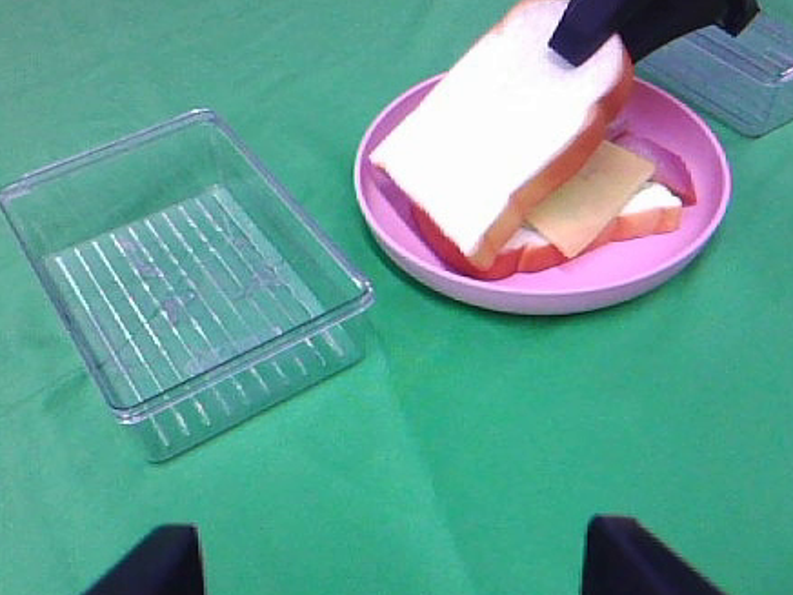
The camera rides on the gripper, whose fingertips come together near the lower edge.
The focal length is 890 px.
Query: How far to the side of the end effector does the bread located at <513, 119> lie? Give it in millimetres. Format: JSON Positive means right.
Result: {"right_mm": 72}
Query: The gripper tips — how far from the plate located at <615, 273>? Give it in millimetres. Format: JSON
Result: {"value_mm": 399}
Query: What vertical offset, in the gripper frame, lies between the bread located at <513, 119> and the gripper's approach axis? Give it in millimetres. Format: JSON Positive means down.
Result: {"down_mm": -17}
